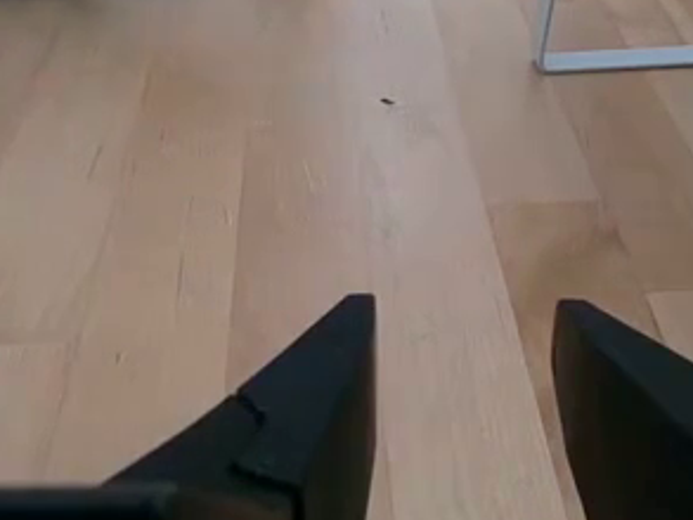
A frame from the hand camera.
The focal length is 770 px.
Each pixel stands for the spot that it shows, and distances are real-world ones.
est. distance the spot at (590,341) to the spot at (682,39): 34.5 cm.
distance camera to the spot at (109,469): 21.7 cm.
the spot at (15,287) distance from lens: 26.3 cm.
the spot at (403,185)–the spot at (431,76) distance: 8.0 cm.
the spot at (590,341) depth: 8.9 cm.
